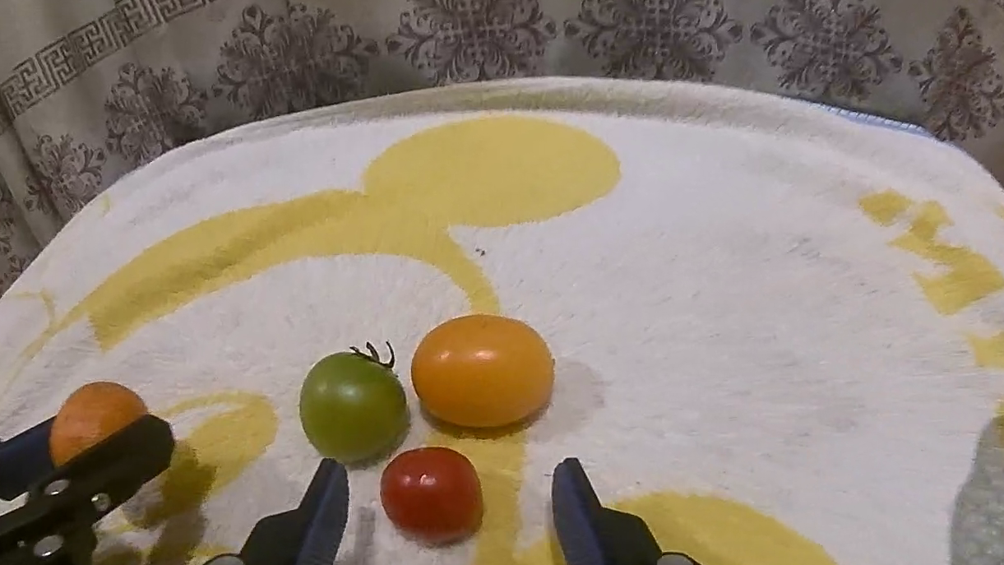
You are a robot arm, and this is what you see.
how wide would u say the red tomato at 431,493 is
about 0.027 m
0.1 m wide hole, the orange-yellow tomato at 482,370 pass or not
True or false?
true
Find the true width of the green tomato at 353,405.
about 0.035 m
